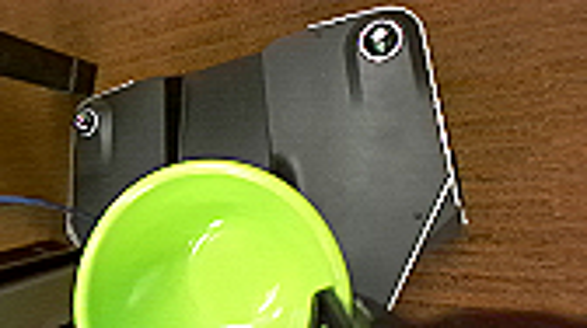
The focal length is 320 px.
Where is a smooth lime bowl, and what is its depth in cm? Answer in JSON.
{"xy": [211, 252], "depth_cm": 16.7}
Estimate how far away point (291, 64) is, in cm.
46.3
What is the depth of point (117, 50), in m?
0.884
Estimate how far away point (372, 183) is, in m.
0.403
